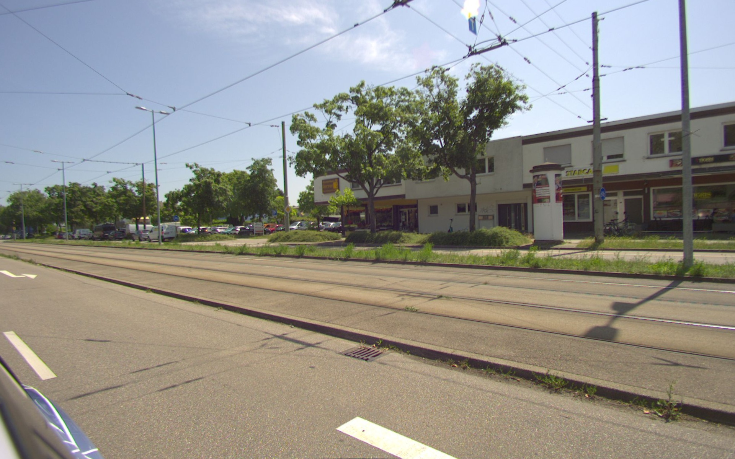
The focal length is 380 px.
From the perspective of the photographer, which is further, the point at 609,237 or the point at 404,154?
the point at 404,154

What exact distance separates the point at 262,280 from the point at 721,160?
2439cm

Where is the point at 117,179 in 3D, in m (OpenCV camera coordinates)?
(-37.90, -7.31, 59.24)

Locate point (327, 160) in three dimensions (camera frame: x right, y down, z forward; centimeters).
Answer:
(-247, -468, 2727)

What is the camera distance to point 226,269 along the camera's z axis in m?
13.5

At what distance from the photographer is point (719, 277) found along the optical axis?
774 centimetres

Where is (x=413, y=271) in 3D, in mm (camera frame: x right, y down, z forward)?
(1500, 1234, 11099)

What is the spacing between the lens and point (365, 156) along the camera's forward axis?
29.3m

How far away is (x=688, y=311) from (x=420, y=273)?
615 centimetres

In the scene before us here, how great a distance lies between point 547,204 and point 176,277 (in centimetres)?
1733

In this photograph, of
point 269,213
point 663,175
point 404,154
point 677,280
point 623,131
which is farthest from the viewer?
point 269,213

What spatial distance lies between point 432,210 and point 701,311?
95.2 ft

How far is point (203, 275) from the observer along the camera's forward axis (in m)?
12.2

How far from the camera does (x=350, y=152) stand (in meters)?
27.3

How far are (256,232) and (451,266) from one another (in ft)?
128

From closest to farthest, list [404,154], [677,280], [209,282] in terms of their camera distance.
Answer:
[677,280]
[209,282]
[404,154]

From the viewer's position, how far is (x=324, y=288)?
8819 millimetres

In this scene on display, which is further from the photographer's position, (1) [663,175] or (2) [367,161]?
(2) [367,161]

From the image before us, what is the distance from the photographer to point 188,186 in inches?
1915

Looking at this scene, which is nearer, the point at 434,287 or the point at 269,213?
the point at 434,287

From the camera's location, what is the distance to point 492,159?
3151 centimetres

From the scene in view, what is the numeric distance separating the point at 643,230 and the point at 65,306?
24554mm

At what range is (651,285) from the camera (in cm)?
786
